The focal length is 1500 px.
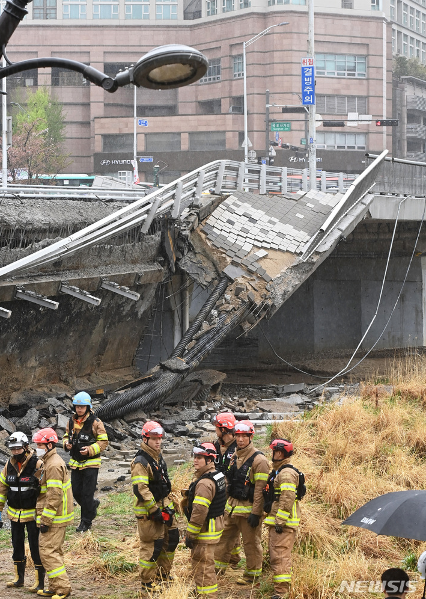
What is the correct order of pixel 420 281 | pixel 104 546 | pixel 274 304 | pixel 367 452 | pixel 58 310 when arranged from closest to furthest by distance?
pixel 104 546
pixel 367 452
pixel 58 310
pixel 274 304
pixel 420 281

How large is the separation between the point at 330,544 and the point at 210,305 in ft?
60.9

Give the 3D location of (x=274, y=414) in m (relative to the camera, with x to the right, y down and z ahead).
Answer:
(1.29, 2.38, 31.16)

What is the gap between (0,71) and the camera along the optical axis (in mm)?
10032

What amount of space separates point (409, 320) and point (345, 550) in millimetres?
38171

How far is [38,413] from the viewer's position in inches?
1050

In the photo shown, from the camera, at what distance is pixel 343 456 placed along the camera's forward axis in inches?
864

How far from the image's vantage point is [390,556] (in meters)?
16.8

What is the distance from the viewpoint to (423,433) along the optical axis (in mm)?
23984

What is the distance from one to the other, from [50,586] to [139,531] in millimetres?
954

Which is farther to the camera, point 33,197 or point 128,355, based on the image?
point 128,355

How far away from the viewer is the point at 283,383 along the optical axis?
43375 millimetres

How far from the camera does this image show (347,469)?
67.4 ft

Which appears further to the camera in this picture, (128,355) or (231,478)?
(128,355)

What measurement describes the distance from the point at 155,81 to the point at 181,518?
30.6 feet

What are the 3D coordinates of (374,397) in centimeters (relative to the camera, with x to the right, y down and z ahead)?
(310, 189, 2878)

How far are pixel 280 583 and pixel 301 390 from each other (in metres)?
24.7

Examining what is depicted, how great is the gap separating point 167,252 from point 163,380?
5.08 metres

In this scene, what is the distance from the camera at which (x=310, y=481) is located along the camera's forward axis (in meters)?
19.8

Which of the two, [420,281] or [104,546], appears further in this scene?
[420,281]

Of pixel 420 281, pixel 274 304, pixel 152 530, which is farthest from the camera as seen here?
pixel 420 281

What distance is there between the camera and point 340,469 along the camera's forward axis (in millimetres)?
20343

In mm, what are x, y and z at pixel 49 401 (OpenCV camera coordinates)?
(-3058, 1905, 28001)
